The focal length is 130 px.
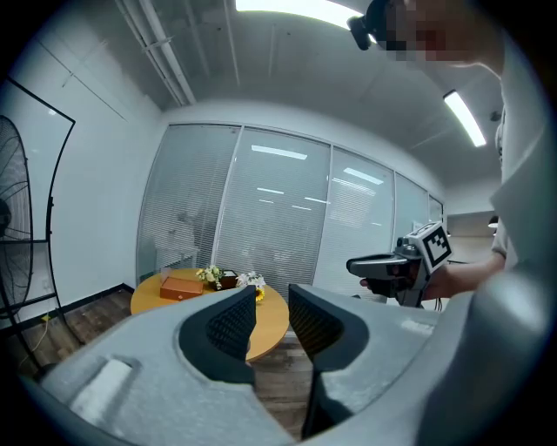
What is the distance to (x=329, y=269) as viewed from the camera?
1.422 meters

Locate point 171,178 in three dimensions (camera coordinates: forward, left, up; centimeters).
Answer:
(128.3, 125.6, 52.1)

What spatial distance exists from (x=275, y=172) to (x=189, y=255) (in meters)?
1.341

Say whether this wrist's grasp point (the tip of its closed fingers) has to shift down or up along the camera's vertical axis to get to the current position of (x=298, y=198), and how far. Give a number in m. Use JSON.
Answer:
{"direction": "up", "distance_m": 0.312}

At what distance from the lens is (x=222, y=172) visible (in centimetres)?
134.8

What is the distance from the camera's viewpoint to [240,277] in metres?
0.848

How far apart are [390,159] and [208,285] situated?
2905 mm

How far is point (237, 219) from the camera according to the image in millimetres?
1341

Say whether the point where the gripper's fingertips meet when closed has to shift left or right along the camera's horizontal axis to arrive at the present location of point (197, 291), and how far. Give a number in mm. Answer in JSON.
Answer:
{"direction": "left", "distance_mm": 484}

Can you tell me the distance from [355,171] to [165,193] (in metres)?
2.392

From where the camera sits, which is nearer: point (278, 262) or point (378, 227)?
point (278, 262)

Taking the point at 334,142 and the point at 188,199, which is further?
the point at 334,142

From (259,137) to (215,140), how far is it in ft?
1.772

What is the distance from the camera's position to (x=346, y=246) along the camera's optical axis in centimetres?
145.6

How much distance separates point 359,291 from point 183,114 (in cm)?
342.4

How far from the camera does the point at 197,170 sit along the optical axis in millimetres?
1321

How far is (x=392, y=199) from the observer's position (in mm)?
1582

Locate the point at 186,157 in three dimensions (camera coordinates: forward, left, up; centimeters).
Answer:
(130.9, 108.8, 77.9)

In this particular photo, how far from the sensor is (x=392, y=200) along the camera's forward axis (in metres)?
1.581

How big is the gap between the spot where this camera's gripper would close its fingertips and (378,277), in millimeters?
191

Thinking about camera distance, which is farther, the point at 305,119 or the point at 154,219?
the point at 305,119

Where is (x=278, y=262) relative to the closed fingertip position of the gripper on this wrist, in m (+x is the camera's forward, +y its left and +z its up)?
(1.257, -0.013, -0.386)

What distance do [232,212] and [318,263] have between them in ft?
3.611

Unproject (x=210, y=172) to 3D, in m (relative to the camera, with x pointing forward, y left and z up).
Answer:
(1.335, 0.751, 0.559)

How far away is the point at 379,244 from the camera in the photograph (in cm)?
151.8
